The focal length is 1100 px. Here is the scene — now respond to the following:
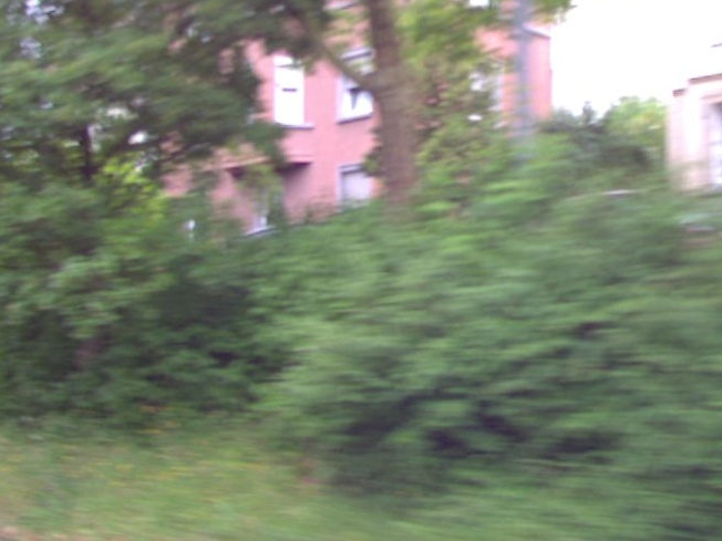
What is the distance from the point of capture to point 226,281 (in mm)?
12438

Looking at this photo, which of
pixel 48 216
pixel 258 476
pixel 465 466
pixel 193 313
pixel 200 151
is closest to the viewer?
pixel 465 466

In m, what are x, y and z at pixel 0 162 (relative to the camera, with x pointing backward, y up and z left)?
(-13.34, 1.19, 4.12)

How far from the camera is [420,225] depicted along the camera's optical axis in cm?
1160

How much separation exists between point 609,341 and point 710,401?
3.21 feet

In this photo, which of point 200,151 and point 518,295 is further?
point 200,151

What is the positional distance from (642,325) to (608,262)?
42.2 inches

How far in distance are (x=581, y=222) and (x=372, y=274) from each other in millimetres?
2223

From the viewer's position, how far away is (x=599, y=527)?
7.18 meters

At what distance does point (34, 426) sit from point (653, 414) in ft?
33.3

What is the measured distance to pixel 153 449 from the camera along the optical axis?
1271 centimetres

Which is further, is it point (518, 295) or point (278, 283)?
point (278, 283)

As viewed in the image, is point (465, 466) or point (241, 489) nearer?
point (465, 466)

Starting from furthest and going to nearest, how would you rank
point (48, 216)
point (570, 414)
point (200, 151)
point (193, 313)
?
point (200, 151) → point (193, 313) → point (48, 216) → point (570, 414)

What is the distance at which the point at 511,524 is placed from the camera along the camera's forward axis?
7573mm

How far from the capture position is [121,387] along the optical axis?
12883mm

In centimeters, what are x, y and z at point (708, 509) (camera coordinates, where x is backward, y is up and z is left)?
(-685, -149, -224)

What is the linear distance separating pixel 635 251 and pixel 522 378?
1390mm

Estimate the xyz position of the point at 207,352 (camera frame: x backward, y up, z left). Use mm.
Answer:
(-13027, -944, 1751)

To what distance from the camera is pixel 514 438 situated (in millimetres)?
9130

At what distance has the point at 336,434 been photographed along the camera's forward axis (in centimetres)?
952

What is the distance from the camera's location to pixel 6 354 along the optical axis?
1658 cm

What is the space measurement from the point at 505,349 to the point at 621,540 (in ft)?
5.82
